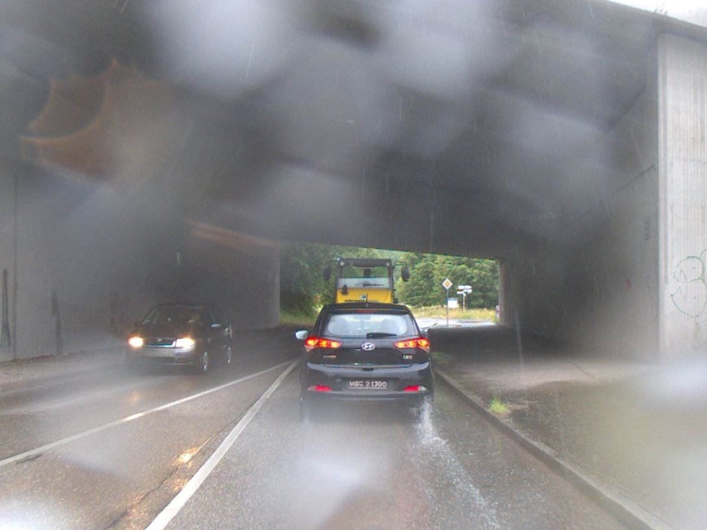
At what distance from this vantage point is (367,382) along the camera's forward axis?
12658 millimetres

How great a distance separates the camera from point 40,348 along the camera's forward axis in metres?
25.2

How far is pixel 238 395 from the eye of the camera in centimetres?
1678

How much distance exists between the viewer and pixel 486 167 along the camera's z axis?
1488 inches

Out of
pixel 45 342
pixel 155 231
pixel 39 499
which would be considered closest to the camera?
pixel 39 499

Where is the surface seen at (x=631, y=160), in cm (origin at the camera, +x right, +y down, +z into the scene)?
(653, -235, 2451)

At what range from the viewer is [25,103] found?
24.5m

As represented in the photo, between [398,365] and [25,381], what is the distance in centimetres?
800

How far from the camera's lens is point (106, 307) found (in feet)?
99.6

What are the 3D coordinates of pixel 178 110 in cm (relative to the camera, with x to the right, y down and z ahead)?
(-504, -423, 3061)

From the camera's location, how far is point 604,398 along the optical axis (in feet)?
47.3

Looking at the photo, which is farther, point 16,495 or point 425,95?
point 425,95

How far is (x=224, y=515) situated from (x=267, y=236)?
180 feet

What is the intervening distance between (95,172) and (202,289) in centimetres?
1372

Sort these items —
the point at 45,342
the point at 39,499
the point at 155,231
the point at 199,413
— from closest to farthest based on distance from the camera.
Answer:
the point at 39,499
the point at 199,413
the point at 45,342
the point at 155,231

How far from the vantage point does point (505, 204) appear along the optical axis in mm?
49046

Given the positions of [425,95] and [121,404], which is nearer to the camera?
[121,404]

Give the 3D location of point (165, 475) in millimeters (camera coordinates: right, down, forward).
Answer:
(-1625, 1738, 9133)

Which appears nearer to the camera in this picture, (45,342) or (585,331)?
(45,342)

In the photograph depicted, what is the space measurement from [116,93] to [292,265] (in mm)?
46640

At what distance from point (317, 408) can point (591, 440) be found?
361cm

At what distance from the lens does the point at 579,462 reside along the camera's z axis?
9.08 m

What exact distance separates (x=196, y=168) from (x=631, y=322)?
2182cm
